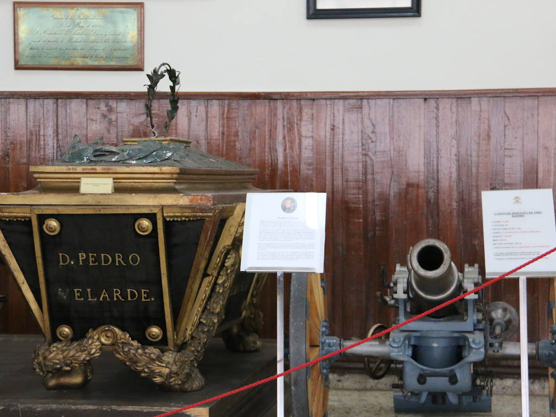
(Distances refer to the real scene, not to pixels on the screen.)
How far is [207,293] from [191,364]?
12.6 inches

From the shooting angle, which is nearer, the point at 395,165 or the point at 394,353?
the point at 394,353

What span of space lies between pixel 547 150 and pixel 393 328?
209cm

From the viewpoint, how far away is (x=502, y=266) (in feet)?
10.4

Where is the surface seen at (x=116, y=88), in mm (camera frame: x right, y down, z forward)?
(-1009, -752, 4928)

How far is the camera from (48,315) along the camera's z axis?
11.2ft

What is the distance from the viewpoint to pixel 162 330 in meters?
3.38

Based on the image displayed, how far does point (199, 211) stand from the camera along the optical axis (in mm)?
3228

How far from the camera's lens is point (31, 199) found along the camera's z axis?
130 inches

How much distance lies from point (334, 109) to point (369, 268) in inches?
39.0

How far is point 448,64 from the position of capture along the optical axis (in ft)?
15.8

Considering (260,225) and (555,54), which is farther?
(555,54)

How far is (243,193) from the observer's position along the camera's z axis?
3.73 meters

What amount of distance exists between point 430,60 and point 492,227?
6.18ft

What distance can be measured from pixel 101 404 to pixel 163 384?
31cm

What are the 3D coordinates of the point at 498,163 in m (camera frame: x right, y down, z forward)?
(1.30, -0.26, 4.75)

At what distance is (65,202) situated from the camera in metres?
3.28

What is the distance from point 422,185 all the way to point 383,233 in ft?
1.22

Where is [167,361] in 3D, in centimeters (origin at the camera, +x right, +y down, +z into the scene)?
(-46, 64, 333)

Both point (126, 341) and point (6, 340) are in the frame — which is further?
point (6, 340)

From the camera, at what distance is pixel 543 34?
15.6ft
